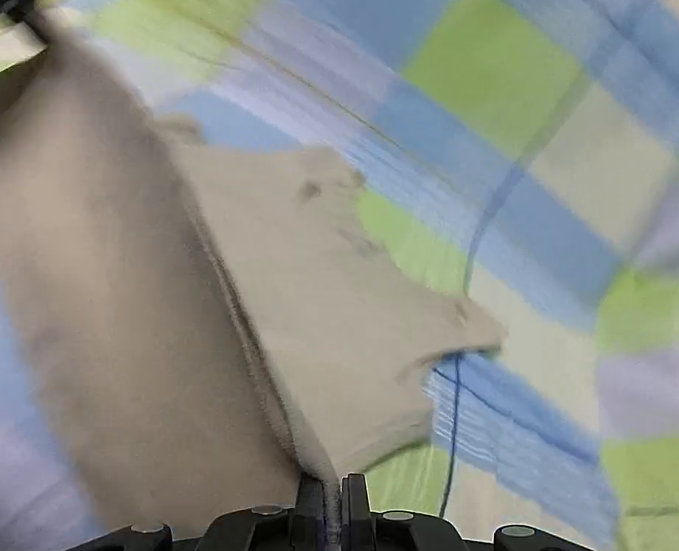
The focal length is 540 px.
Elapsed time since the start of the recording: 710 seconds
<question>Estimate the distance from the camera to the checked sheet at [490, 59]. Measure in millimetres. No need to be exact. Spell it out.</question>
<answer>six hundred fifteen millimetres</answer>
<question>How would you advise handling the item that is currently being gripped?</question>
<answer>It should be held securely by its edge and moved slowly so that it does not bunch up or become stretched.</answer>
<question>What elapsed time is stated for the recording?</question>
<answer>The stated elapsed time is 710 seconds.</answer>
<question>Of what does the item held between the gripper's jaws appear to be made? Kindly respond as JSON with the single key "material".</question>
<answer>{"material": "fabric"}</answer>
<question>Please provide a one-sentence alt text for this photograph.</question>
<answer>A black gripper holds the edge of a beige piece of fabric above a colourful checked cloth.</answer>
